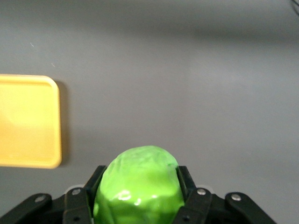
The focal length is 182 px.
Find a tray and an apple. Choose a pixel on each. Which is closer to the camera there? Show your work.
Tray: pixel (28, 121), depth ≈ 53.9 cm
Apple: pixel (139, 186), depth ≈ 11.6 cm
Comparison: 11.6 < 53.9
Closer to the camera: apple
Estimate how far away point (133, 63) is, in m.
0.509
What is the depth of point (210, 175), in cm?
54.6
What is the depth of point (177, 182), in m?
0.131
